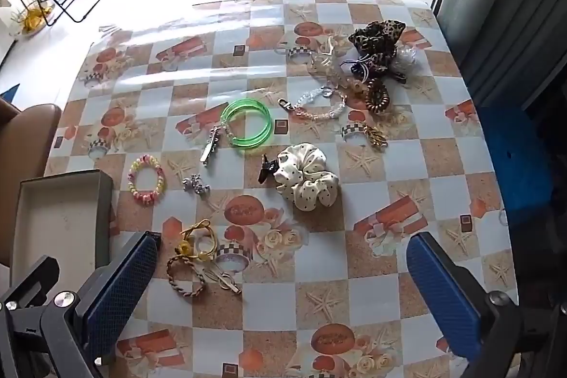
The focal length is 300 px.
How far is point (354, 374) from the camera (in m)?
0.278
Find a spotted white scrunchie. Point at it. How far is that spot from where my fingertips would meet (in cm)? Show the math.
Where the fingertips would meet: pixel (282, 232), depth ≈ 12.9 cm
Spotted white scrunchie: pixel (303, 178), depth ≈ 36.8 cm
Ahead = object depth - fingertip depth = 36.8 - 12.9 = 23.9 cm
Right of the fingertips ≈ 2.7 cm
Down from the fingertips ≈ -0.3 cm
Straight-line distance = √(ahead² + right² + down²) = √(23.9² + 2.7² + (-0.3)²) = 24.1 cm
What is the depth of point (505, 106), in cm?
62.0
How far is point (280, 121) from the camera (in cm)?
44.5
